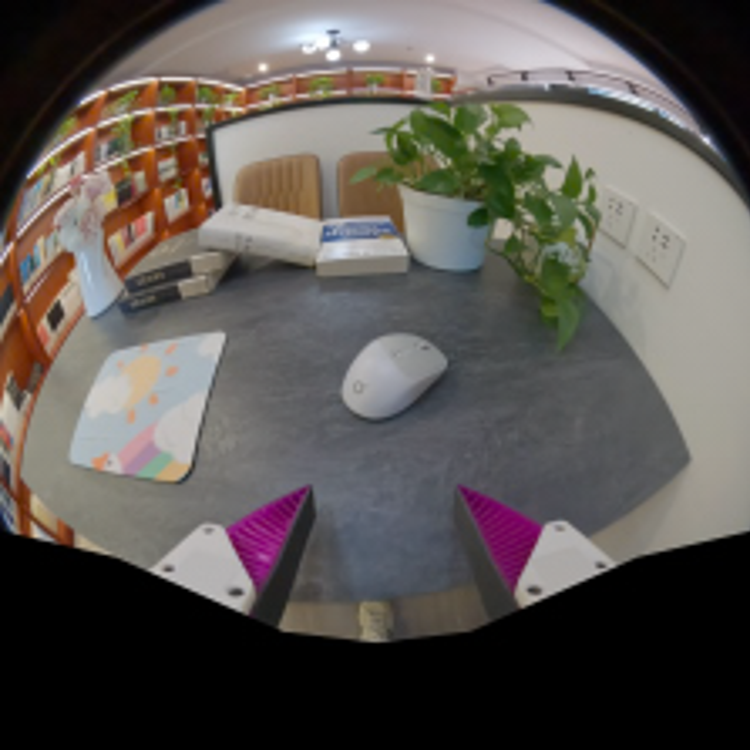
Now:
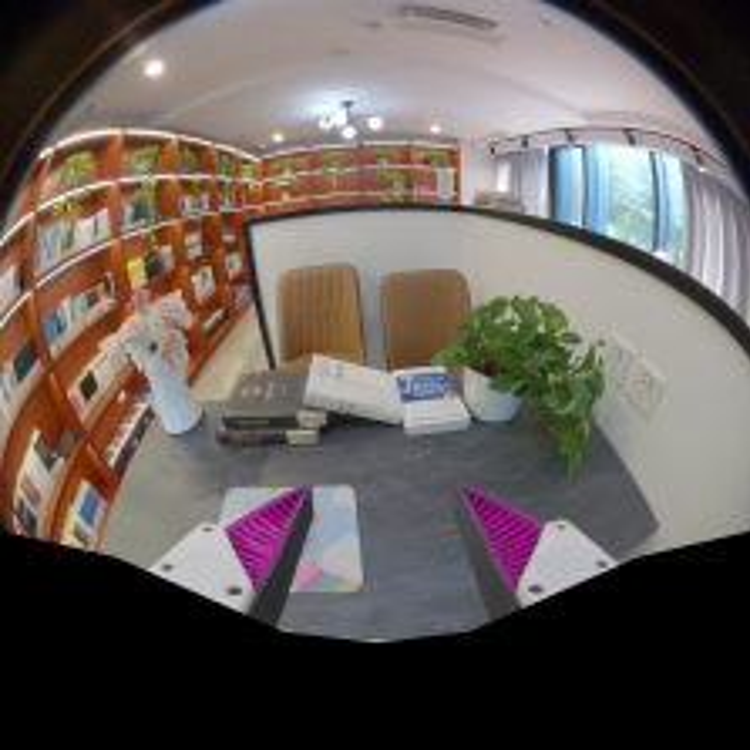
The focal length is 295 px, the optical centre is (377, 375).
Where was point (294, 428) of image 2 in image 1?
[187, 277]
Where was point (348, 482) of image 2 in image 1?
[223, 328]
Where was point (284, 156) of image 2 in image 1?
[269, 84]
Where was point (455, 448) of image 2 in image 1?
[383, 291]
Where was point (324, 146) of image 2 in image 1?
[311, 72]
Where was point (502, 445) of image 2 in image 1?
[456, 294]
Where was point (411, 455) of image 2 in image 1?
[318, 297]
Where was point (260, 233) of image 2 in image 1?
[223, 135]
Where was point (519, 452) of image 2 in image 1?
[481, 305]
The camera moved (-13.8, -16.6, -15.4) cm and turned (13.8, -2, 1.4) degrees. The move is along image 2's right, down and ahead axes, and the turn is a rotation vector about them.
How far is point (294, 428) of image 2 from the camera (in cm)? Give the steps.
In image 1: (187, 277)
Lens distortion: too large to triangulate
Depth ≈ 59.1 cm
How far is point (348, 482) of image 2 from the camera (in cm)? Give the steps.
In image 1: (223, 328)
Lens distortion: too large to triangulate
Depth ≈ 51.3 cm
